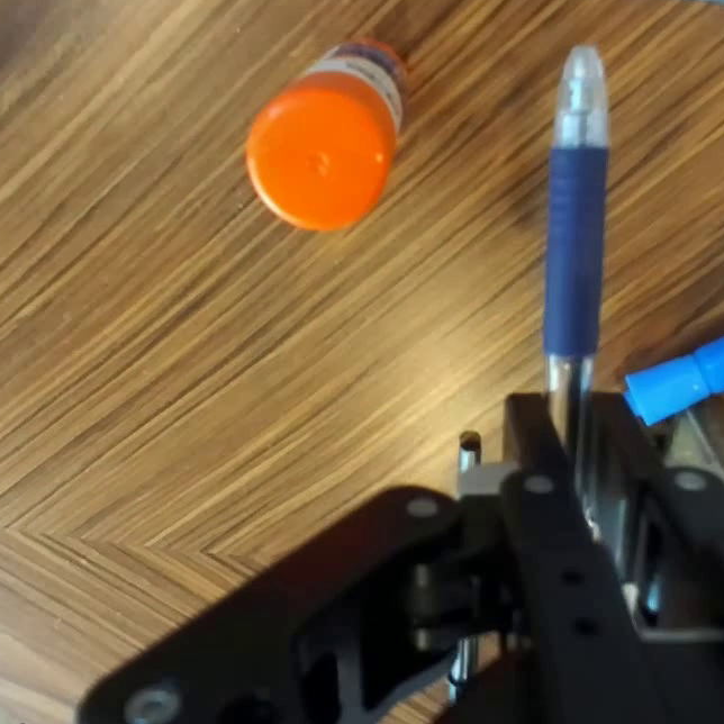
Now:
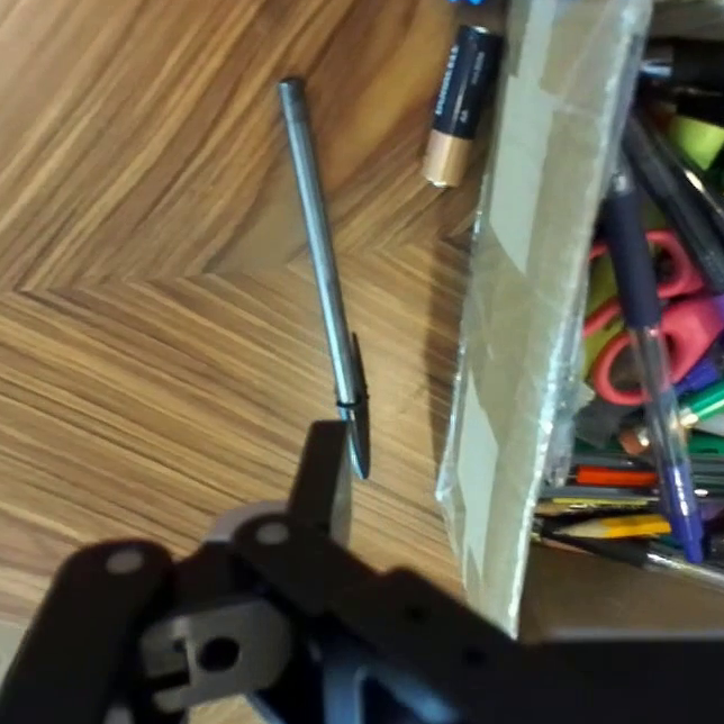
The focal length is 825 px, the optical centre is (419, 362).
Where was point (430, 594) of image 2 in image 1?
on the gripper
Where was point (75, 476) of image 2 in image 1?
hidden
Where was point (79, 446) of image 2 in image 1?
hidden
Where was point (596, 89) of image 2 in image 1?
out of view
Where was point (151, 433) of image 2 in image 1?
hidden
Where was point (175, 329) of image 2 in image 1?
hidden
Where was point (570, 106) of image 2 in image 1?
hidden
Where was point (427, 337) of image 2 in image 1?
hidden
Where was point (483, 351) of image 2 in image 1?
hidden
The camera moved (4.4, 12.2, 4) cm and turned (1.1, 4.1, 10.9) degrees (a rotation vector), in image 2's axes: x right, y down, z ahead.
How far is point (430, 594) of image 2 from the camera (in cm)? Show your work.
In image 1: it moves with the camera, so can't triangulate
Depth ~ 9.4 cm
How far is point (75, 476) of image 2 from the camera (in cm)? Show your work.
In image 1: hidden, so can't triangulate
Depth ~ 30.9 cm
